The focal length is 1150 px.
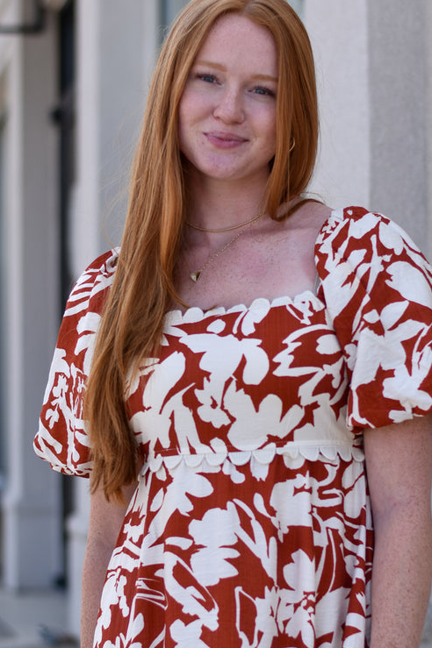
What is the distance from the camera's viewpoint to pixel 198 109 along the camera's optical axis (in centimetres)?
187

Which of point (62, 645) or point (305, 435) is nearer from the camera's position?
point (305, 435)

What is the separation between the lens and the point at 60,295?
8.49 m

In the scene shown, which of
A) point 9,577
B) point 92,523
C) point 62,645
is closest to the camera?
point 92,523

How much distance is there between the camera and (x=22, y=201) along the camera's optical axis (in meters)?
8.67

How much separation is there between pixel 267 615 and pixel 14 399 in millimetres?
7138

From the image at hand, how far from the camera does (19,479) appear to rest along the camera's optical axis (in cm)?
853

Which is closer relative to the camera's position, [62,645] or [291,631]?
[291,631]

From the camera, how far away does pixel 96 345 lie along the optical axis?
1.89 meters

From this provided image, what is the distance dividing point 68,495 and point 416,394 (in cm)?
700

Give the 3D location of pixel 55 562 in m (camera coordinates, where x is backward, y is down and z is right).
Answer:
(-8.54, 1.78, -1.20)

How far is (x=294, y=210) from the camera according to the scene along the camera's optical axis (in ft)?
6.22

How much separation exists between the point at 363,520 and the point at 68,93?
693 centimetres

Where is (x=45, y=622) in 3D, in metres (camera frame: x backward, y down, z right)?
(-7.07, 1.85, -1.06)

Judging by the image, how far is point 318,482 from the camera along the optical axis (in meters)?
1.70

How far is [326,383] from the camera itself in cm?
168

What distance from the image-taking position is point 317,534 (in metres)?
1.68

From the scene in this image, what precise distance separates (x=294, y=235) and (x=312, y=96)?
24 cm

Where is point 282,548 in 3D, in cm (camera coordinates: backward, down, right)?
(-168, 33, 10)

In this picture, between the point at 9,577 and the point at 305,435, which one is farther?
the point at 9,577

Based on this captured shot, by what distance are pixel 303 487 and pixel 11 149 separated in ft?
25.2

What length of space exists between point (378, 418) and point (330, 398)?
103 millimetres

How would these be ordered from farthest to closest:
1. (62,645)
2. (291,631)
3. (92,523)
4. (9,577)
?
(9,577), (62,645), (92,523), (291,631)
